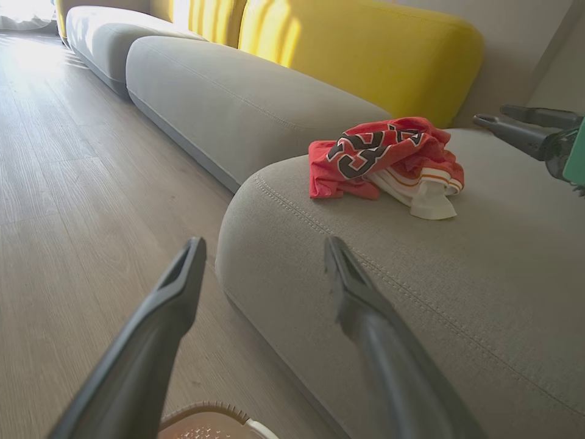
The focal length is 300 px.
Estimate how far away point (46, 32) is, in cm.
274.5
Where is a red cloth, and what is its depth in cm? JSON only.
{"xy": [400, 144], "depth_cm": 37.2}
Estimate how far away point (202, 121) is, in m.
0.983
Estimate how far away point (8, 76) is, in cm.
160.1
